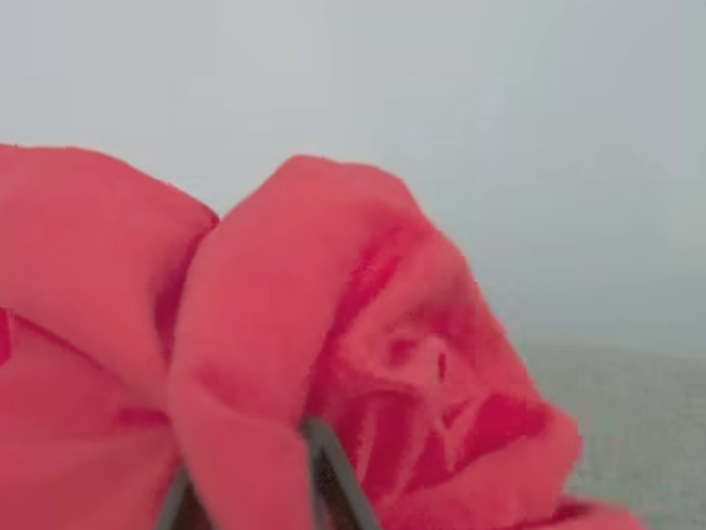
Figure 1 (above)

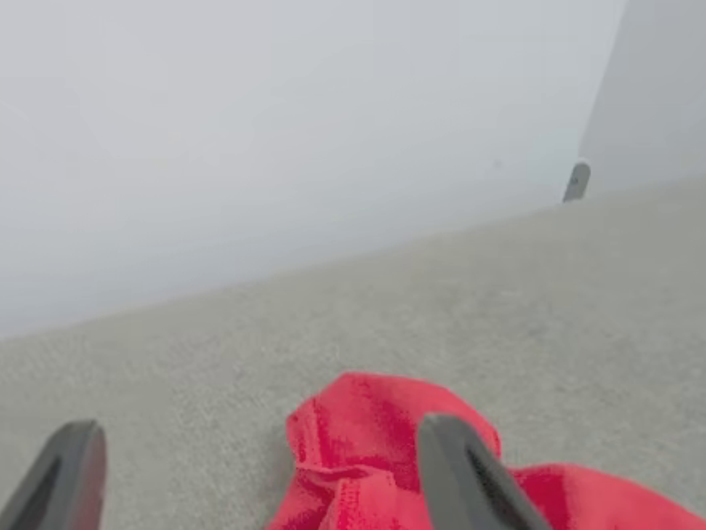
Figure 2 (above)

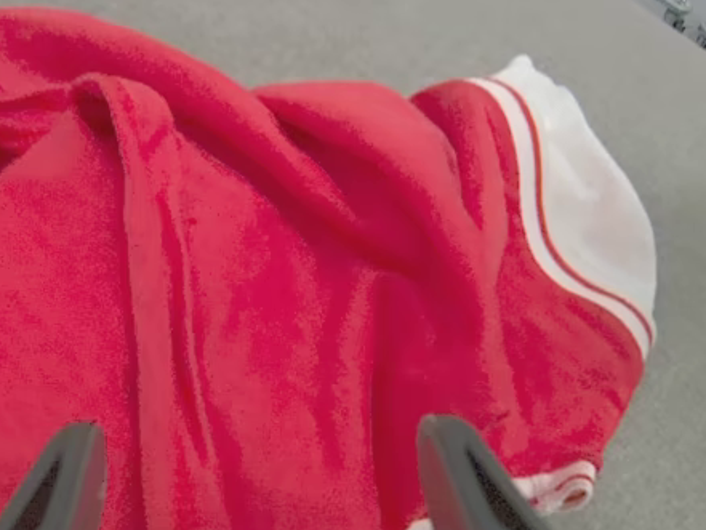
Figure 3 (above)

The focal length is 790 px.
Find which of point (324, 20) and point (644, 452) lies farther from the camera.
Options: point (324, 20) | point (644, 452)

point (324, 20)

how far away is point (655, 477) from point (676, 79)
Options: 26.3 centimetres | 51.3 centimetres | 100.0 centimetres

26.3 centimetres

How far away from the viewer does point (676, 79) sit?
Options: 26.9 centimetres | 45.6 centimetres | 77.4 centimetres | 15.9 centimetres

45.6 centimetres

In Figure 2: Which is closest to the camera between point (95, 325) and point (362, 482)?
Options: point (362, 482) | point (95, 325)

point (362, 482)

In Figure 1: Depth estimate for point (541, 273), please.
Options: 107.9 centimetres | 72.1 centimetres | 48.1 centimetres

48.1 centimetres

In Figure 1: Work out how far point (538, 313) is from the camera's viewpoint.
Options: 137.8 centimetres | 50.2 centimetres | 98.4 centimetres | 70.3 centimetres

50.2 centimetres

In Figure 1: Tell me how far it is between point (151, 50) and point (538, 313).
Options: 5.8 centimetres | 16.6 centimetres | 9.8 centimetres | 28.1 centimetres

28.1 centimetres

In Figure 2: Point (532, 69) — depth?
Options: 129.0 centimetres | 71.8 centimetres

71.8 centimetres

